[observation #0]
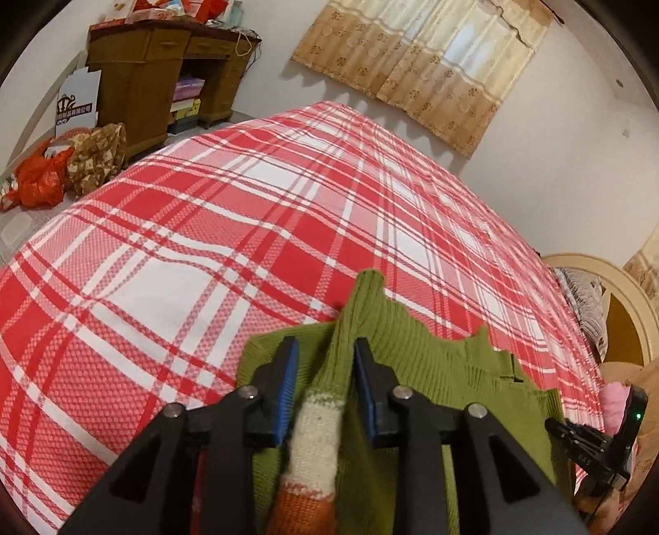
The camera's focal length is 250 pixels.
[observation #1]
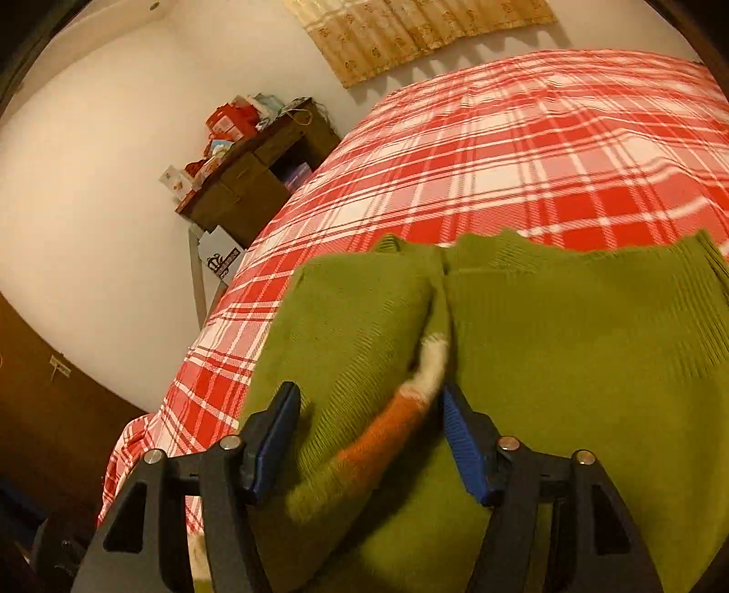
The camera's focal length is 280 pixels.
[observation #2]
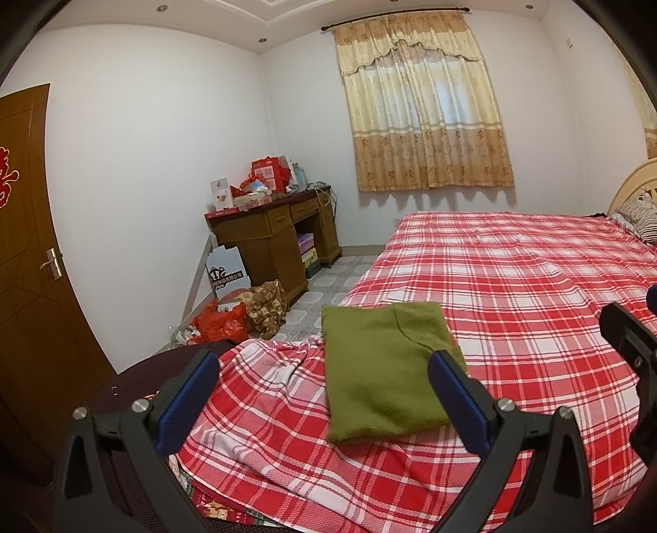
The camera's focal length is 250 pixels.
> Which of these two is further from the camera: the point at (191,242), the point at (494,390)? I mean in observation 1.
point at (191,242)
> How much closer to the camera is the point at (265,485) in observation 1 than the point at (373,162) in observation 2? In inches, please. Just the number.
89
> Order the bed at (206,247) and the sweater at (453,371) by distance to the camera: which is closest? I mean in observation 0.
bed
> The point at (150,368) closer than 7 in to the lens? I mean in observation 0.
yes
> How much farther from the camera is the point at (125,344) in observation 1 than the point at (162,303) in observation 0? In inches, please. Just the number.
46
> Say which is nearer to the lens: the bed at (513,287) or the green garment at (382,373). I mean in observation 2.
green garment
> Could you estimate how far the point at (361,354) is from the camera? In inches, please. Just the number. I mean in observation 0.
4
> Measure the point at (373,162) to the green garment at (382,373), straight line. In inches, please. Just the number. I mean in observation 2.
96
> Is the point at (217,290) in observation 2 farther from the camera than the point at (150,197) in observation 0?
yes
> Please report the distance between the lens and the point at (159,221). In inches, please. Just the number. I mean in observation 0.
5
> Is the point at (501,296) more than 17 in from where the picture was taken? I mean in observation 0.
no
